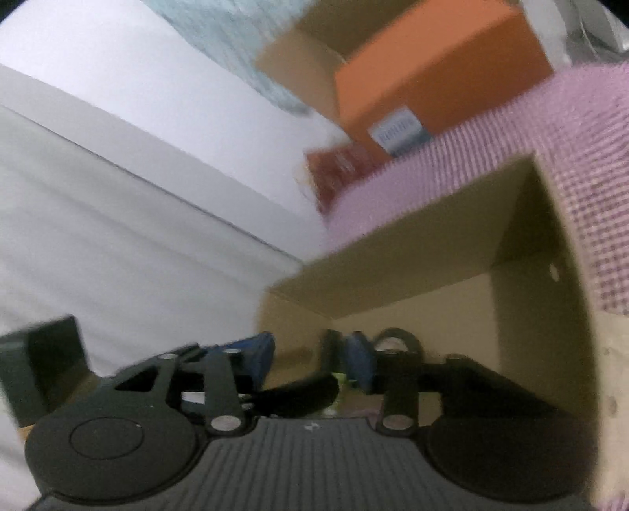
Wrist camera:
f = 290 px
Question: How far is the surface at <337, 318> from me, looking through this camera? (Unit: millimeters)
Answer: 385 millimeters

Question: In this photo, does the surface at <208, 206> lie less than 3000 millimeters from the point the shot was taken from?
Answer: yes

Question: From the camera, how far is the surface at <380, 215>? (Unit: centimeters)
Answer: 40.5 centimeters

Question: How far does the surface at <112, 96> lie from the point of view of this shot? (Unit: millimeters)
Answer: 700 millimeters

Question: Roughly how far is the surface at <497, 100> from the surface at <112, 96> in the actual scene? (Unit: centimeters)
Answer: 110.1 centimeters

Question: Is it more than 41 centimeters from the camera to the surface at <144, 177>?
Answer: yes

